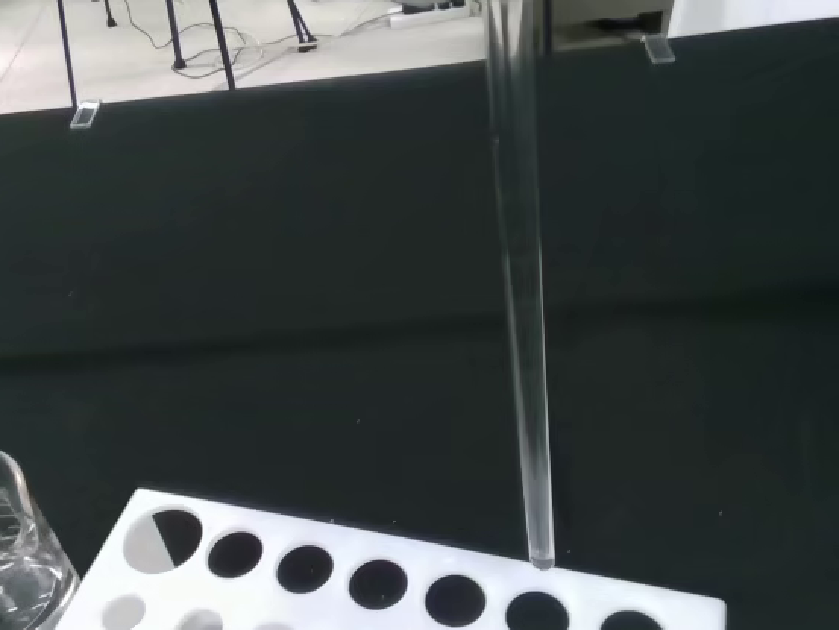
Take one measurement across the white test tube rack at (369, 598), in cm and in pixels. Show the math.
True span ~ 19.9 cm
Edge pixels: (84, 582), (624, 582)
Span in the image = 624 - 84 = 540 px
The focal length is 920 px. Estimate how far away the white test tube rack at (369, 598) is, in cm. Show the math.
Distance = focal length * true span / span in the image = 920 * 19.9 / 540 = 33.9 cm
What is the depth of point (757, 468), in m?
0.465
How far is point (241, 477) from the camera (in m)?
0.497
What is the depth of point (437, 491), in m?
0.476
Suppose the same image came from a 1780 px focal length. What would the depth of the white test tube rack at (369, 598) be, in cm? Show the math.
Distance = focal length * true span / span in the image = 1780 * 19.9 / 540 = 65.6 cm
